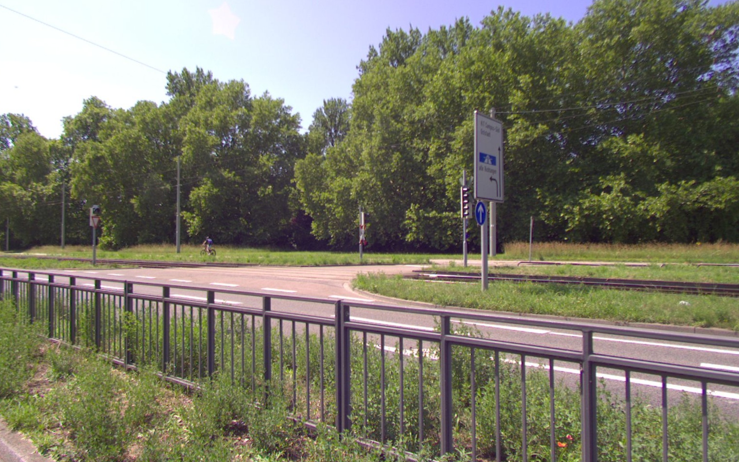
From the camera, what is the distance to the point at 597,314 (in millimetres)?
9999

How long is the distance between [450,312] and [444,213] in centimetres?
3518

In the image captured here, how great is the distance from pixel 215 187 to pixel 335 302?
50.8 meters

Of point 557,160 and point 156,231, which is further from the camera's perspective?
point 156,231

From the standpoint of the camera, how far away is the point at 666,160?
137 ft

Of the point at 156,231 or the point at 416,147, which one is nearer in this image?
the point at 416,147

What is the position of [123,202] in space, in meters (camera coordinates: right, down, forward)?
(-33.51, -3.76, 62.80)

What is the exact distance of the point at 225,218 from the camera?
63415 mm

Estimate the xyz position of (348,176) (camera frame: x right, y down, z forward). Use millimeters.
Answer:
(-2407, -5929, 53882)

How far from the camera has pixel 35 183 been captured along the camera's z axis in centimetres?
7457

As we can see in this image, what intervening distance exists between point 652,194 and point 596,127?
784 cm

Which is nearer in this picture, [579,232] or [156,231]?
[579,232]

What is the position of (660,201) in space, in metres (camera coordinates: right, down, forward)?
(21.07, -2.10, 37.25)

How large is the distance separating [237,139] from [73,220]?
109 feet

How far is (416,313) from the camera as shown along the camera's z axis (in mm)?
11087

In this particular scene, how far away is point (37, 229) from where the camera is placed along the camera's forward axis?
74.5 metres

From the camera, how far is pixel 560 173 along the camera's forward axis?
133 ft

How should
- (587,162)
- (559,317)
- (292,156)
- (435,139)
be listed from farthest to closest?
(292,156) → (435,139) → (587,162) → (559,317)

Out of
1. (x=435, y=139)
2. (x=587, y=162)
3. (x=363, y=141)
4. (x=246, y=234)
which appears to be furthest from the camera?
(x=246, y=234)

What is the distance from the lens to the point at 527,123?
40715 mm

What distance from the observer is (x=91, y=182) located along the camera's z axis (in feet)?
199

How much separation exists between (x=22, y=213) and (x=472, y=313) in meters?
84.4

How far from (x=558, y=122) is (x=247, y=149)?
1664 inches
